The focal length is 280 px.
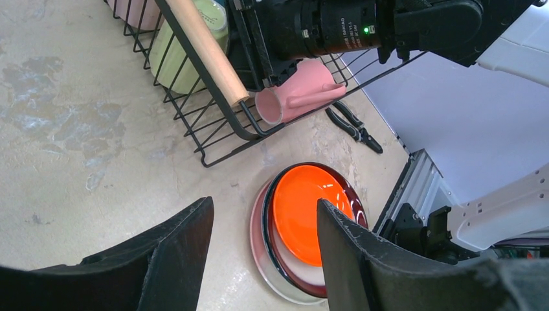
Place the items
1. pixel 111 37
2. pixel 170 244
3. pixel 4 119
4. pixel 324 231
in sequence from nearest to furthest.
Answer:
pixel 170 244 → pixel 324 231 → pixel 4 119 → pixel 111 37

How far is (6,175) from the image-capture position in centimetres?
28.2

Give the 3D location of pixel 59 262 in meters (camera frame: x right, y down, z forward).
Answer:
(-0.224, 0.109, 0.284)

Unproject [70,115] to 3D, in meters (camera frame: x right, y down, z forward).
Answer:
(-0.247, -0.049, 0.329)

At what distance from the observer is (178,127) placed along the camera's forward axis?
399 mm

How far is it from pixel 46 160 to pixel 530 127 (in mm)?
835

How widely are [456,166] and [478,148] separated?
2.95 inches

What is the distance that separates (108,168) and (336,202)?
0.330 meters

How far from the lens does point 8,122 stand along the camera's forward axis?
0.971ft

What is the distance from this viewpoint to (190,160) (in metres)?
0.394

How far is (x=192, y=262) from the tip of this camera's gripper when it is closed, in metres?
0.049

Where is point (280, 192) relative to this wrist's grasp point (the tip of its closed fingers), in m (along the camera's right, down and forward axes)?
(0.010, 0.027, 0.256)

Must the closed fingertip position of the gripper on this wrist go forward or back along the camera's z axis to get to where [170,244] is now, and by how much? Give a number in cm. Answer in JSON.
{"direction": "back", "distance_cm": 5.9}

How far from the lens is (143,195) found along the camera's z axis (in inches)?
13.62

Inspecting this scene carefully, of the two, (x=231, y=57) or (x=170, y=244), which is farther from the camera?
(x=231, y=57)

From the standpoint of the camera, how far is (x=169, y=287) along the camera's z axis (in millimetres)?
88

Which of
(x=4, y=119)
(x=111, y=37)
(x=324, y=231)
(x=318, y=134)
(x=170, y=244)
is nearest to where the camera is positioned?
(x=170, y=244)

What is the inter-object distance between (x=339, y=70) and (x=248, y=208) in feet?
1.269

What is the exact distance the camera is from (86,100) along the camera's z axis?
13.50 inches

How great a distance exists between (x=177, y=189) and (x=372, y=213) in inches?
15.31

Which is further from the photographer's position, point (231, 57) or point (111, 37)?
point (111, 37)

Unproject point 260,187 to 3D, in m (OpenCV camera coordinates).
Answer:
(-0.028, 0.049, 0.444)

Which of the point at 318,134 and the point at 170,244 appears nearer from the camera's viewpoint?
the point at 170,244

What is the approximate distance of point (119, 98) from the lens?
36.6 centimetres

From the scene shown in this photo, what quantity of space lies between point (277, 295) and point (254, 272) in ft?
0.164

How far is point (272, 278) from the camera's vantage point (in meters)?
0.386

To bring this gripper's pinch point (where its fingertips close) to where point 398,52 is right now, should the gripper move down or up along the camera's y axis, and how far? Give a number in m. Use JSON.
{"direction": "up", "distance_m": 0.109}
